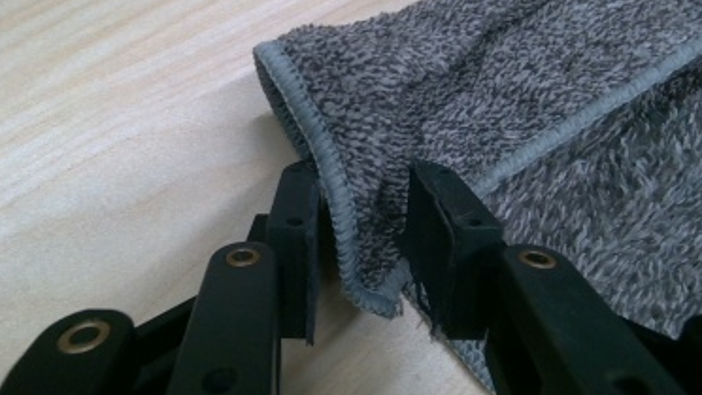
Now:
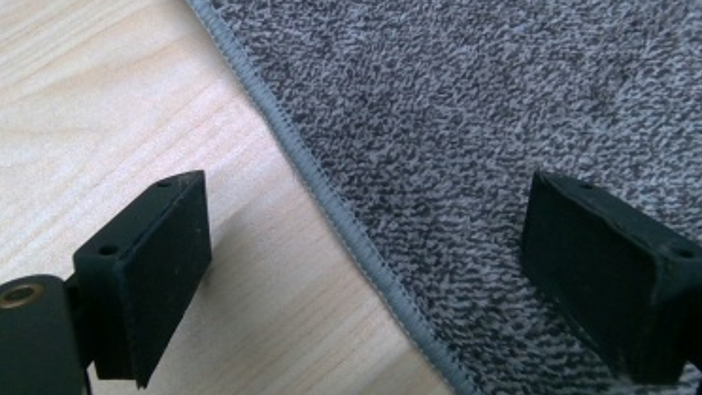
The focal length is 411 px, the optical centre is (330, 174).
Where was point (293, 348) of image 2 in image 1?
out of view
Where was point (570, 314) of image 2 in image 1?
on the gripper
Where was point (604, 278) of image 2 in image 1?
on the gripper
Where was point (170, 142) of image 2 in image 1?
hidden
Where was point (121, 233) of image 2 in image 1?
on the gripper
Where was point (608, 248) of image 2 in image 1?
on the gripper
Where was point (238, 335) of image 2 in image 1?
out of view
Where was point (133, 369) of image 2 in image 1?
on the gripper
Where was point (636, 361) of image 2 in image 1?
on the gripper
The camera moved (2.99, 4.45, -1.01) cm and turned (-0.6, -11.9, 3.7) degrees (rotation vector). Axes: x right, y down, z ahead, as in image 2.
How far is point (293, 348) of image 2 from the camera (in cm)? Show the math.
Match in image 1: out of view, so can't triangulate
Estimated depth ~ 9.7 cm
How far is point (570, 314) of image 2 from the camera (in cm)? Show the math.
Match in image 1: it moves with the camera, so can't triangulate
Estimated depth ~ 7.7 cm
